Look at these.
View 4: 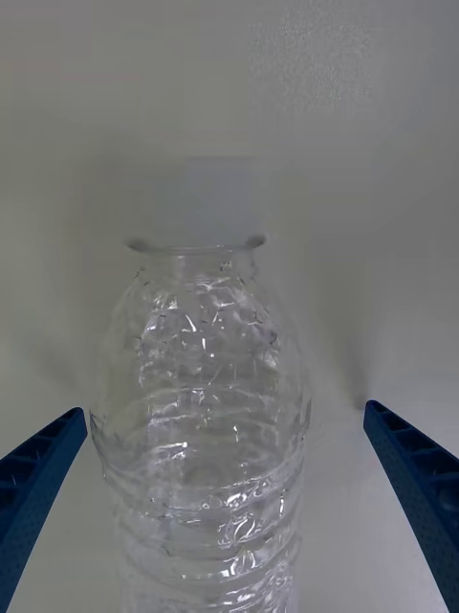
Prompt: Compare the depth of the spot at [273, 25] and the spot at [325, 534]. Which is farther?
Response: The spot at [325, 534].

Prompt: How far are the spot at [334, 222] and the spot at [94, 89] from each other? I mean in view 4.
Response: 81 millimeters.

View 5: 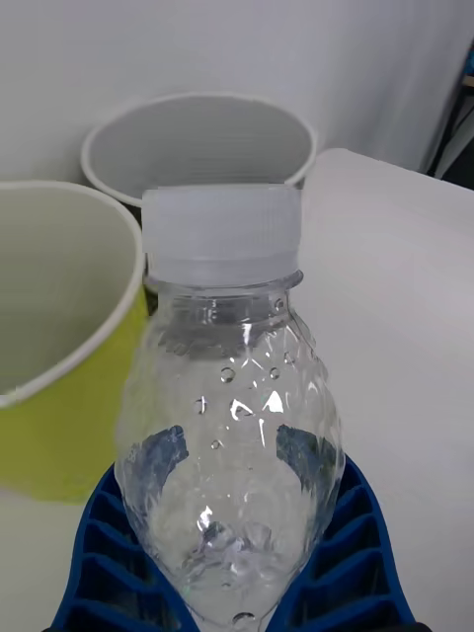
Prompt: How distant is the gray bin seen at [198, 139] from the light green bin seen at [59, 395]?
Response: 329 millimeters.

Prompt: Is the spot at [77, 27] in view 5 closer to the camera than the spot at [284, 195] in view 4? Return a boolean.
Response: False

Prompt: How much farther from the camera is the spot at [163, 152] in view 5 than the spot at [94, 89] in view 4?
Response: 306 millimeters.

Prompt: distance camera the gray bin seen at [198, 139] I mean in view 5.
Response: 427 millimeters.

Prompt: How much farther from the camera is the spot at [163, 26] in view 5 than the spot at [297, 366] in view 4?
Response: 231 millimeters.

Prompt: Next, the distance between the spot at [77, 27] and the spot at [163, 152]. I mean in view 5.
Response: 128 millimeters.

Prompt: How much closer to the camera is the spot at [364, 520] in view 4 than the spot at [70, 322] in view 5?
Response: 224 millimeters.

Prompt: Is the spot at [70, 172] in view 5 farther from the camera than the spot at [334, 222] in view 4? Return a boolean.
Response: True

